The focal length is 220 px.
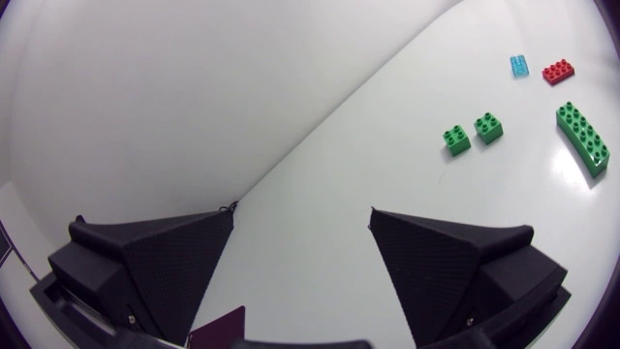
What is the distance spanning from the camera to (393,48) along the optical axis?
700 millimetres

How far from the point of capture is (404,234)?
7.4 cm

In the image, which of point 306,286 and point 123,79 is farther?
point 123,79

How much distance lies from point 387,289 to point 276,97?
2.157 feet

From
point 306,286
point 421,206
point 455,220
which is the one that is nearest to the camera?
point 455,220

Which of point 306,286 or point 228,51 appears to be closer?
point 306,286

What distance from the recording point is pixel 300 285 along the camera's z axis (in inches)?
11.40

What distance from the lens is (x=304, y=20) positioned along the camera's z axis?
2.092ft

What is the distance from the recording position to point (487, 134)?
0.642 ft

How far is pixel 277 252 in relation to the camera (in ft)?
1.309

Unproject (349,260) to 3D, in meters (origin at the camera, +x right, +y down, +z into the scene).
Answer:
(0.065, 0.135, 0.264)

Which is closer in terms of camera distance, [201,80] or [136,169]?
[201,80]

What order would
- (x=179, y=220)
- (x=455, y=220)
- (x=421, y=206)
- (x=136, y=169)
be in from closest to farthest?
(x=179, y=220), (x=455, y=220), (x=421, y=206), (x=136, y=169)

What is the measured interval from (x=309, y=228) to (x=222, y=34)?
0.649 metres

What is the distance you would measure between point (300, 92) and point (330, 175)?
37.8 cm

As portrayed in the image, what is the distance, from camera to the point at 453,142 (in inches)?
9.21

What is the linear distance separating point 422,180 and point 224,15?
737 millimetres

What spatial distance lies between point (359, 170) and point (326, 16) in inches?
21.95

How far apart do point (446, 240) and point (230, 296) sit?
0.481m

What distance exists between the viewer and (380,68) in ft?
2.380

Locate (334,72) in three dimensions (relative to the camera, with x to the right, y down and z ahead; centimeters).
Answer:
(12.1, -29.5, 71.5)

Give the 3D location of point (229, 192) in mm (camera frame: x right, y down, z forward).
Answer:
(-279, 137, 835)

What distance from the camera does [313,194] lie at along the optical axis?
0.462 m
